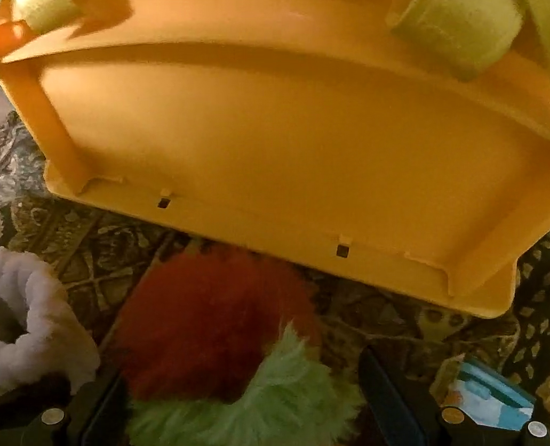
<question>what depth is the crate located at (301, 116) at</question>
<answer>approximately 10.1cm</answer>
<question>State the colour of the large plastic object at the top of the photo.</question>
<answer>It is a yellow-orange colour.</answer>
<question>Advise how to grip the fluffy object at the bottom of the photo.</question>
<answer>Close the gripper gently but firmly around its body, since the soft fur will compress and loose strands could slip or pull.</answer>
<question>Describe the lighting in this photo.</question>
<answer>The lighting is dim and warm, with the lower part of the scene in shadow.</answer>
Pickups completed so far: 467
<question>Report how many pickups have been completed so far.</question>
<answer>467 pickups</answer>
